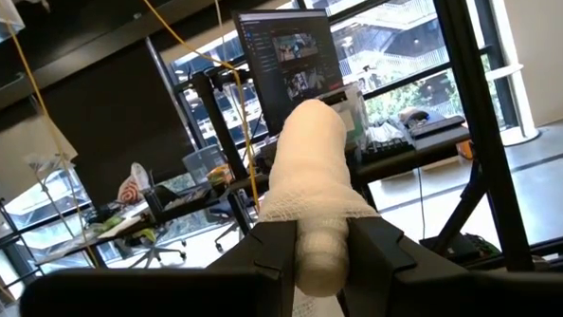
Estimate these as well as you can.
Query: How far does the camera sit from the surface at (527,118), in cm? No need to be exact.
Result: 279cm
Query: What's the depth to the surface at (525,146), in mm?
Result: 2597mm
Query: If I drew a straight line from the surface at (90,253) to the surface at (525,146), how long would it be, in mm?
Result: 3744mm
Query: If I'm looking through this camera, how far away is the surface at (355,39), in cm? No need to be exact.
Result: 295cm
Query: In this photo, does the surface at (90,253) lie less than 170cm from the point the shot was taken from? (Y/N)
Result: N
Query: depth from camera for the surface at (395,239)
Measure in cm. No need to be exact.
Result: 7cm
